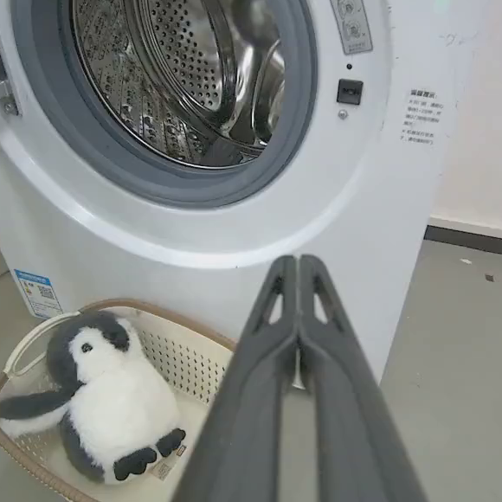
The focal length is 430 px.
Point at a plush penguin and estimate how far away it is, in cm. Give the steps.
Position in the image: (112, 408)
Opposite edges: (46, 360), (164, 456)
Size in pixels = sqrt((164 - 46)^2 + (456 - 360)^2) = 152 px
Real size ≈ 19.3 cm
Distance = focal length * real size / size in pixels = 430 * 19.3 / 152 = 54.6 cm
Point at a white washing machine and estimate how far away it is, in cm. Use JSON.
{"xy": [189, 88], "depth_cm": 81.5}
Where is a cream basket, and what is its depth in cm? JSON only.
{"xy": [185, 348], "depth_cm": 61.0}
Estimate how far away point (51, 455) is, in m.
0.507
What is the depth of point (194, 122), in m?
0.833
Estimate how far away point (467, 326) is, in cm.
82.3
